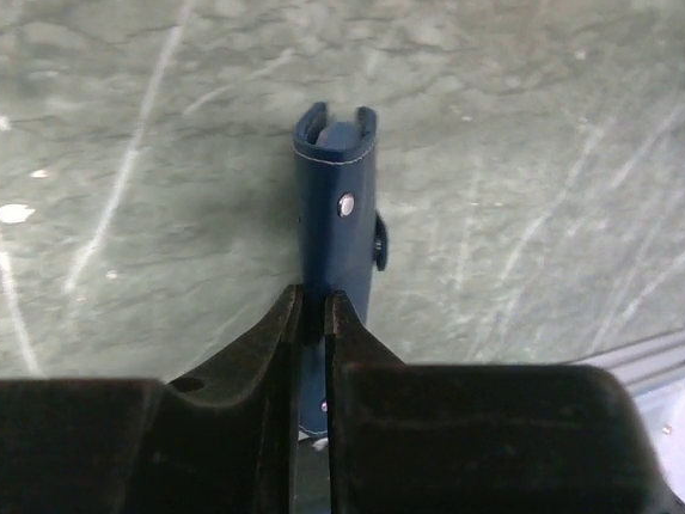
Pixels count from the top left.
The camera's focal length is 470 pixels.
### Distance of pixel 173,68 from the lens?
It's about 156 millimeters away.

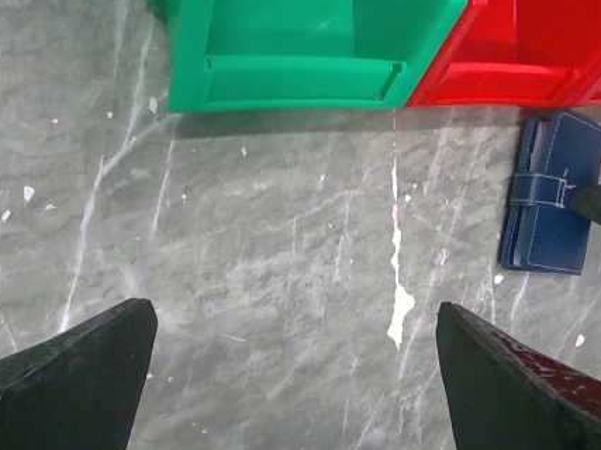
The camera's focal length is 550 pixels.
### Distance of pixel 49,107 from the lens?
It's about 241 millimeters away.

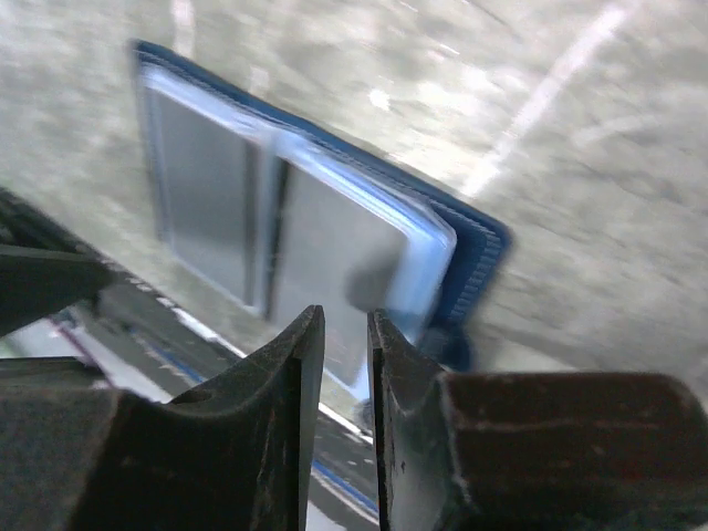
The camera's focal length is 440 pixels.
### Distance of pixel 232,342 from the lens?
It's about 257 millimeters away.

